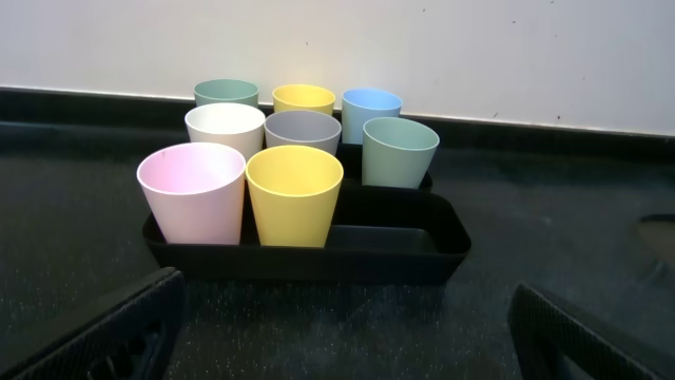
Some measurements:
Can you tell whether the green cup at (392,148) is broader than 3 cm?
yes

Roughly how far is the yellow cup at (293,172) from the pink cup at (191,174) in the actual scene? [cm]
The distance of the yellow cup at (293,172) from the pink cup at (191,174) is about 8.4 cm.

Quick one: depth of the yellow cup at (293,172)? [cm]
In this image, the depth of the yellow cup at (293,172) is roughly 29.4 cm.

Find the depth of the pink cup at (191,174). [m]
The pink cup at (191,174) lies at roughly 0.281 m from the camera.

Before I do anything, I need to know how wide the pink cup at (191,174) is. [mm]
The pink cup at (191,174) is roughly 65 mm across.

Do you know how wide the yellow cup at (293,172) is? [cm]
To grasp the yellow cup at (293,172), the gripper must open about 6.2 cm.

